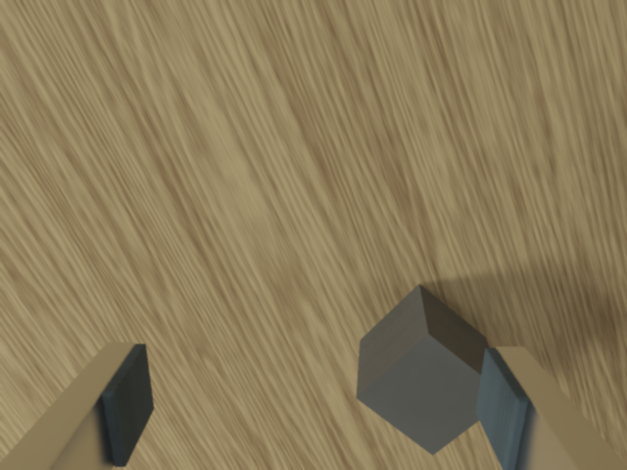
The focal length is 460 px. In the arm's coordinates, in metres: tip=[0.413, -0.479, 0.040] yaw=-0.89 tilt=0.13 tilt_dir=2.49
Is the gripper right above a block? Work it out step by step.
Block: pixel (422, 370)
Where the gripper would land: (342, 238)
Offset right in the image ≈ 0.031 m
Offset up in the image ≈ -0.033 m
Image right, in the arm's axes = (cos(yaw), sin(yaw)) = (cos(-0.89), sin(-0.89)) = (0.629, -0.777)
Image up, in the arm's axes = (-sin(yaw), cos(yaw)) = (0.777, 0.629)
Move = offset right × image right + offset up × image up = 0.031 × (0.629, -0.777) + (-0.033) × (0.777, 0.629) = (-0.006, -0.045) m
New position = tip + move = (0.413, -0.479) + (-0.006, -0.045) = (0.407, -0.524) m
Distance to move = √((-0.006)² + (-0.045)²) = 0.045 m
Lined up (within 0.02 m)? 0.045 ≥ 0.02, so no
